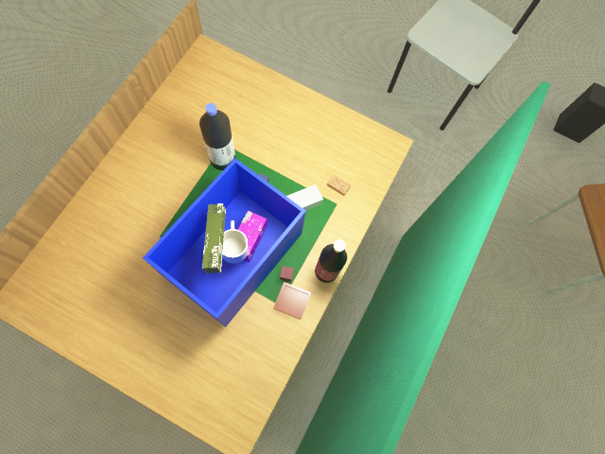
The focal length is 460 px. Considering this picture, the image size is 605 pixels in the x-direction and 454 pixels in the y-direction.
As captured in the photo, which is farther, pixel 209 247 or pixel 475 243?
pixel 209 247

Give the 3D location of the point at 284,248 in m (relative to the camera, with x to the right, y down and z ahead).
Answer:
(-0.055, 0.064, 1.371)

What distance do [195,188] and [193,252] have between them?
21.9 cm

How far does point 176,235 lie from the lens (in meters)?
1.290

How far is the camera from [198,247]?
1454 millimetres

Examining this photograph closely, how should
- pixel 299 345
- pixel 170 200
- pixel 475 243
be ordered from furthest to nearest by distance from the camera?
pixel 170 200
pixel 299 345
pixel 475 243

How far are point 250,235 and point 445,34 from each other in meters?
1.595

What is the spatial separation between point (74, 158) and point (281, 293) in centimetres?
75.7

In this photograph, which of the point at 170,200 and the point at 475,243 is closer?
the point at 475,243

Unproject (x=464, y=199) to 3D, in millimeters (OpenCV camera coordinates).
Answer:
(479, -82, 1345)

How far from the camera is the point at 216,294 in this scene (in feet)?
4.628

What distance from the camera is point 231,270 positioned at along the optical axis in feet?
4.716

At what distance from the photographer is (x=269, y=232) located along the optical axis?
148.4 cm

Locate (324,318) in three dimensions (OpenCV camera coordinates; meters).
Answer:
(0.110, 0.453, 2.264)

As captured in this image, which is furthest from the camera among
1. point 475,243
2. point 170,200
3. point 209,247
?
point 170,200

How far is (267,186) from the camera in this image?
4.265ft

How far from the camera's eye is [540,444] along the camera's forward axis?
7.023 feet

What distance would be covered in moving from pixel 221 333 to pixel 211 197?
412mm

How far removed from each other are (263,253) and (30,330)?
72.3 cm

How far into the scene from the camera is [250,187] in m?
1.413

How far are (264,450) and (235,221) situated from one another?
1.179m

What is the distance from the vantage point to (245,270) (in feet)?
4.722

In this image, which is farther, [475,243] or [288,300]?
[288,300]
